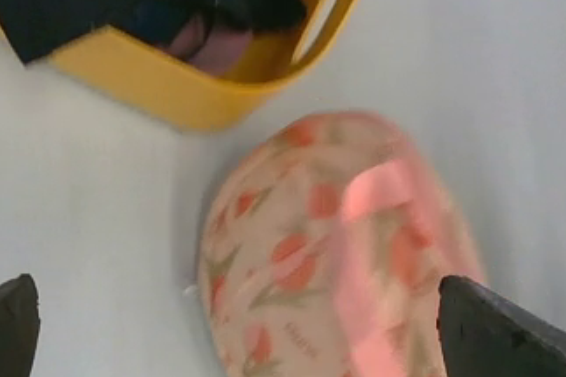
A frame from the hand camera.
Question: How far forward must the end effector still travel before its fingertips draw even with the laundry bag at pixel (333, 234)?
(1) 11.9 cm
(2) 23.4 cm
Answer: (1)

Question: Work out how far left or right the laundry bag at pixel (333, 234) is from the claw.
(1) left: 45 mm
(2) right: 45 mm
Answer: (2)

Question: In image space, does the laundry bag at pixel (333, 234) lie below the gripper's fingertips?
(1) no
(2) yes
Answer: (1)

